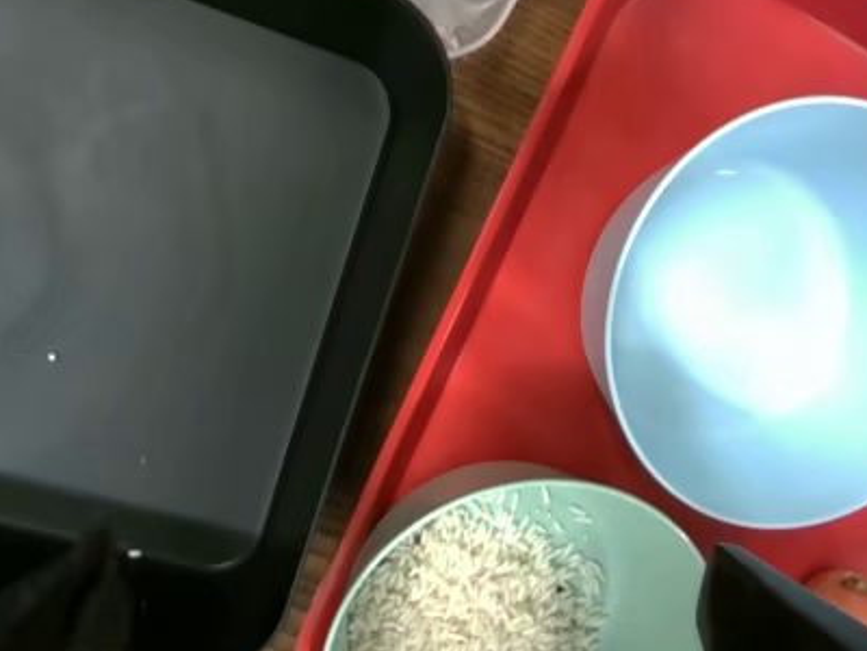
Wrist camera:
Question: Check whether the pale blue bowl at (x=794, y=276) lies right of the TCP. Reply YES or NO.
Answer: YES

Question: How far off are the gripper fingertips from the black tray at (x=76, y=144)? Answer in a sentence.
Answer: The distance from the fingertips to the black tray is 6.6 inches.

Question: Tell me whether the jaws would still fall short of the pale blue bowl once pushed 10 inches along their axis. Reply YES or NO.
Answer: NO

